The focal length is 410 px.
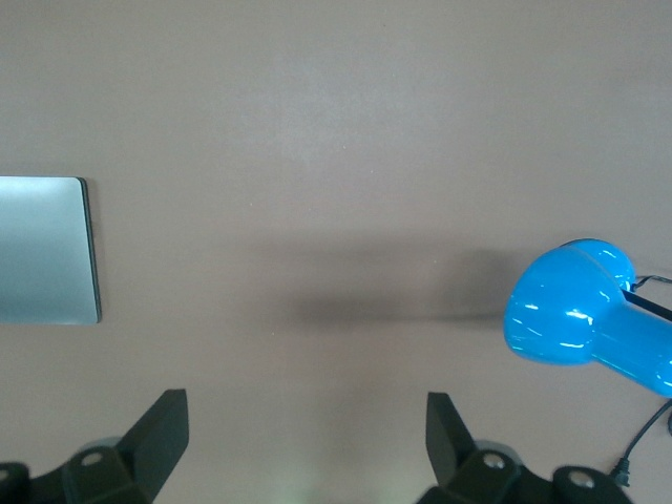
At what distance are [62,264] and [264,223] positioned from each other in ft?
0.959

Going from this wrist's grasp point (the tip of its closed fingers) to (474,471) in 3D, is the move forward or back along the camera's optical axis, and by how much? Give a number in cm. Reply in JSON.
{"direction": "back", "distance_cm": 6.4}

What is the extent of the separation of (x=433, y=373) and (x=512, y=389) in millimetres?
125

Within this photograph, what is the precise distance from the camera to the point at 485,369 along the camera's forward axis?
60.3cm

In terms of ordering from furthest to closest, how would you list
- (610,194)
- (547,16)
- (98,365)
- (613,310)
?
(98,365) → (610,194) → (547,16) → (613,310)

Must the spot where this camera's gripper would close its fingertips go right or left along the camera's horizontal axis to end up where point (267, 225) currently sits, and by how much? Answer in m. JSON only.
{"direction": "left", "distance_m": 0.088}

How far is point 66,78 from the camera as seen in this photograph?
523 mm

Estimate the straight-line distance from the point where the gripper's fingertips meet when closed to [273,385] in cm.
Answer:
47.9

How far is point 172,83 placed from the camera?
0.523 metres

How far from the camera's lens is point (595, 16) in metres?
0.501

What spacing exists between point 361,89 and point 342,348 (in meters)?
0.359

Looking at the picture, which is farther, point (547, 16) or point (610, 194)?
point (610, 194)

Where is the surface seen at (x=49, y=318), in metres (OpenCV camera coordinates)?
(-0.420, 0.095, 0.586)

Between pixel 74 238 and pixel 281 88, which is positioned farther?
pixel 74 238

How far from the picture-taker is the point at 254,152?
541 millimetres

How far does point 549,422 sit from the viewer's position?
0.621 metres

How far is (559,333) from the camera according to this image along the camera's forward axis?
0.363 metres

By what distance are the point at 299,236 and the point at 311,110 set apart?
168mm

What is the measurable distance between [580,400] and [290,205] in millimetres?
524

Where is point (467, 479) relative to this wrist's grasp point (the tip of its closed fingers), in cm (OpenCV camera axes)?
(4.2, -0.5, -6.6)

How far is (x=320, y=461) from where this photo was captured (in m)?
0.641

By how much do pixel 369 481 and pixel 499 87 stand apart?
61.4cm

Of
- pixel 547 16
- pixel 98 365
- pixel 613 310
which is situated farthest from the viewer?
pixel 98 365

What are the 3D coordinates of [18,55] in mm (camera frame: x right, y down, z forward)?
(-412, -255, 519)

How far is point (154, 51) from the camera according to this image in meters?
0.516

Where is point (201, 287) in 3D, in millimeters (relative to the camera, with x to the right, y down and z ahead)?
(-197, 48, 581)

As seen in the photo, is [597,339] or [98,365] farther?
[98,365]
